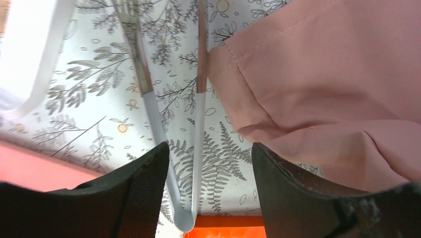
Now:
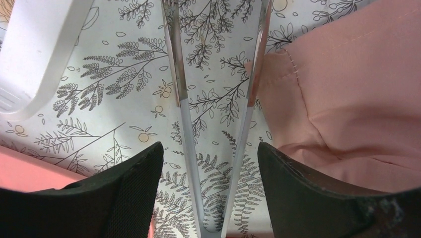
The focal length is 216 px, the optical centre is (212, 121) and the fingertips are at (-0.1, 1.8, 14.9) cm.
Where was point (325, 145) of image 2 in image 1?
[275, 124]
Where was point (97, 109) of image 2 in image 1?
[82, 106]
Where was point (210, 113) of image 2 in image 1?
[175, 103]
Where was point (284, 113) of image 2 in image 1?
[235, 98]
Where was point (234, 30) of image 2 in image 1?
[187, 31]
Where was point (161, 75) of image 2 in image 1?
[131, 73]
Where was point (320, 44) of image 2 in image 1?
[258, 37]
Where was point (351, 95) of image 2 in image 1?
[289, 78]
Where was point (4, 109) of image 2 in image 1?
[4, 108]
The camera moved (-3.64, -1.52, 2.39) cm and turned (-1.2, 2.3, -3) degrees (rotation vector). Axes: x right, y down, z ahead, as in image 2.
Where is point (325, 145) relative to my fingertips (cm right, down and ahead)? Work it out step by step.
Match in image 1: (275, 124)
Lens distortion: small
Corrected for the turn = (275, 124) rotated by (1.2, -2.3, 3) degrees = (266, 123)
Shift in x = 266 - 325 = -59 px
Pixels from centre = 266 - 212 = 54 px
Depth = (focal length * move right - pixels from centre * move ahead) / shift = (216 * (-3.64) - 54 * 2.39) / (-59) = (-786.24 - 129.06) / (-59) = -915.3 / (-59) = 15.5 cm
Right of the camera = (x - centre x) * depth / focal length = (325 - 212) * 15.5 / 216 = 8.1 cm
Down from the camera = (y - centre y) * depth / focal length = (145 - 121) * 15.5 / 216 = 1.7 cm
Offset = (right, down, depth) - fingertips = (8.1, 1.7, 15.5) - (-0.1, 1.8, 14.9) = (8.2, -0.1, 0.6) cm
Would closing now pinch that exact spot? no
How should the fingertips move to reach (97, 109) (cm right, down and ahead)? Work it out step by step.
Match in image 1: (82, 106)
Lens distortion: small
Corrected for the turn = (82, 106) rotated by (1.2, -2.3, 3) degrees = (71, 94)
Shift in x = 71 - 97 = -26 px
Pixels from centre = 71 - 212 = -141 px
Depth = (focal length * move right - pixels from centre * move ahead) / shift = (216 * (-3.64) - (-141) * 2.39) / (-26) = (-786.24 - (-336.99)) / (-26) = -449.25 / (-26) = 17.3 cm
Right of the camera = (x - centre x) * depth / focal length = (97 - 212) * 17.3 / 216 = -9.2 cm
Down from the camera = (y - centre y) * depth / focal length = (109 - 121) * 17.3 / 216 = -1.0 cm
Offset = (right, down, depth) - fingertips = (-9.2, -1.0, 17.3) - (-0.1, 1.8, 14.9) = (-9.1, -2.8, 2.4) cm
Would closing now pinch that exact spot? no
